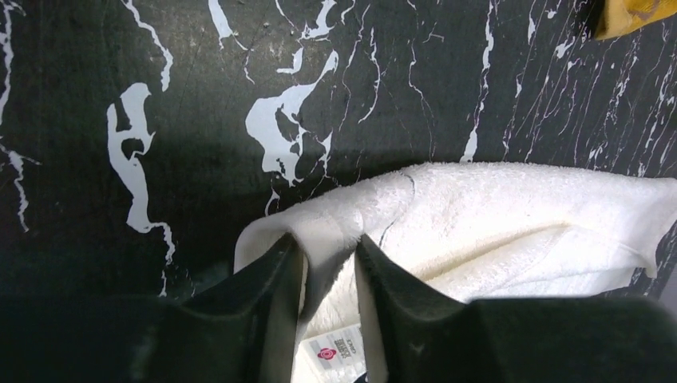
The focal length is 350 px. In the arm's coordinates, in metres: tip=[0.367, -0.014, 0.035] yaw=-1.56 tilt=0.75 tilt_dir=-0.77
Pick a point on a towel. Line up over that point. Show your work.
Towel: at (496, 229)
Going straight down, the gripper lands at: (327, 238)
Offset right in the image ~ 0.141 m
Offset up in the image ~ -0.037 m (measured in the arm's xy plane; from this camera angle, the point appears above the landing spot)
Image right, in the arm's axes = (cos(yaw), sin(yaw)) = (cos(-1.56), sin(-1.56)) = (0.011, -1.000)
Image up, in the arm's axes = (-sin(yaw), cos(yaw)) = (1.000, 0.011)
Move = offset right * image right + offset up * image up = 0.141 * (0.011, -1.000) + (-0.037) * (1.000, 0.011) = (-0.035, -0.141) m
Target = tip + move = (0.367, -0.014) + (-0.035, -0.141) = (0.332, -0.155) m
Length of the move = sqrt((-0.035)**2 + (-0.141)**2) = 0.145 m
Lined up to begin with (within 0.02 m)? 0.145 >= 0.02, so no
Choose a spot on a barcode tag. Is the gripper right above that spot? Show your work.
Barcode tag: at (334, 349)
Going straight down, the gripper lands at: (327, 238)
Offset right in the image ~ 0.004 m
Offset up in the image ~ -0.066 m
Image right, in the arm's axes = (cos(yaw), sin(yaw)) = (cos(-1.56), sin(-1.56)) = (0.011, -1.000)
Image up, in the arm's axes = (-sin(yaw), cos(yaw)) = (1.000, 0.011)
Move = offset right * image right + offset up * image up = 0.004 * (0.011, -1.000) + (-0.066) * (1.000, 0.011) = (-0.066, -0.005) m
Target = tip + move = (0.367, -0.014) + (-0.066, -0.005) = (0.301, -0.019) m
Length of the move = sqrt((-0.066)**2 + (-0.005)**2) = 0.066 m
Lined up (within 0.02 m)? 0.066 >= 0.02, so no
